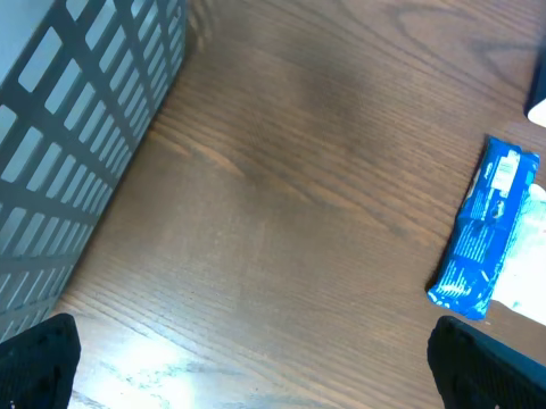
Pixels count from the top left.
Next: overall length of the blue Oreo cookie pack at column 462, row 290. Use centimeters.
18.3

